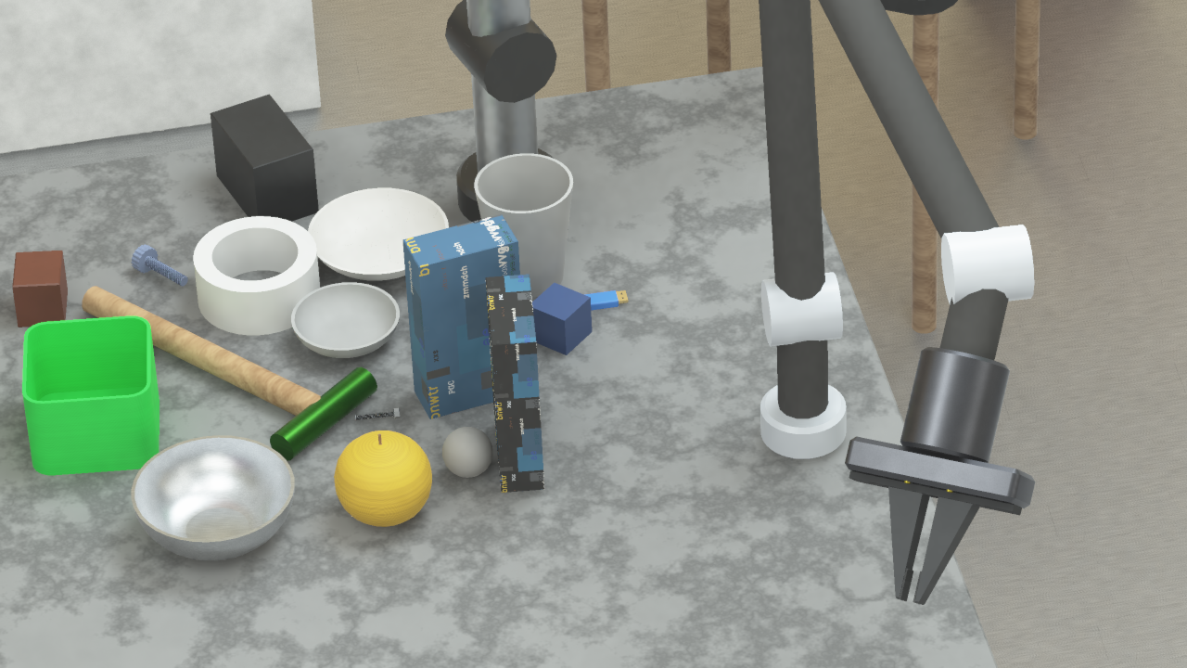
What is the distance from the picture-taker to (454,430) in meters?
4.177

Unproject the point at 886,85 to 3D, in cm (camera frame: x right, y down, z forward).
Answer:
(22.3, -18.9, 379.4)

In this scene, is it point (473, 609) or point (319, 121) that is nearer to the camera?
point (473, 609)

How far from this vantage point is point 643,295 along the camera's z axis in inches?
172.14

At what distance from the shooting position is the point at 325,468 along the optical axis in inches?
165.57

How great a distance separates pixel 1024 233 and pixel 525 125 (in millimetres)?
816

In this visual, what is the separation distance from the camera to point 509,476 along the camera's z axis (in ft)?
13.650

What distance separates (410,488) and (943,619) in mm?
453

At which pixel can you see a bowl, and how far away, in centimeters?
(373, 231), 445.2 centimeters

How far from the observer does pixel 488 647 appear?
4.023 m

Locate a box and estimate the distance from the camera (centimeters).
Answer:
[264, 160], 442.6 centimeters

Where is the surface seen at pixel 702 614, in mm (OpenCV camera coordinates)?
(89, 228, 4044)

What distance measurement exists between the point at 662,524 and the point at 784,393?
0.505ft

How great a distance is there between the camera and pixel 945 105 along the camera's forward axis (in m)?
5.860

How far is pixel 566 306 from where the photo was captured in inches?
169.37

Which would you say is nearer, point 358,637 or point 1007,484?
point 1007,484

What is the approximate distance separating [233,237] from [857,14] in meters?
0.776

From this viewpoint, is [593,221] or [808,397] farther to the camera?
[593,221]

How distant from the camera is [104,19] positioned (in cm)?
576.1
